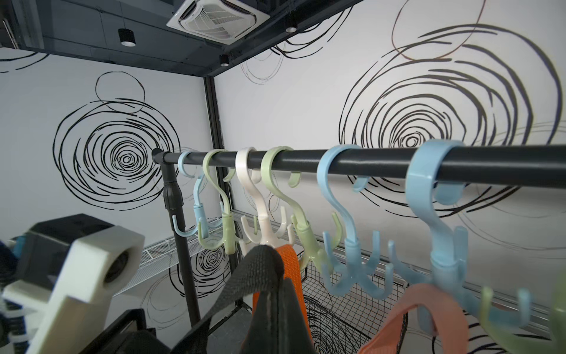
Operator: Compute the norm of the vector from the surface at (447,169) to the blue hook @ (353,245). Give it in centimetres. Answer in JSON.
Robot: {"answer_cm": 9.4}
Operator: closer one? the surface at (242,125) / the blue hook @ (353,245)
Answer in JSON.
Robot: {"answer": "blue hook @ (353,245)"}
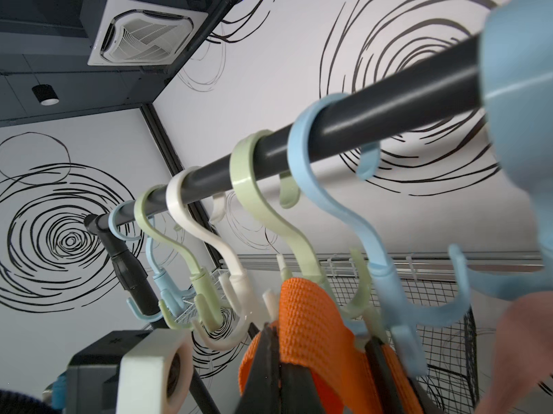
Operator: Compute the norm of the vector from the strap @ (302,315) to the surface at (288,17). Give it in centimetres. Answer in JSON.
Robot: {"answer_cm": 44.7}
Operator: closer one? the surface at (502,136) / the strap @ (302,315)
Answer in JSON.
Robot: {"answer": "surface at (502,136)"}
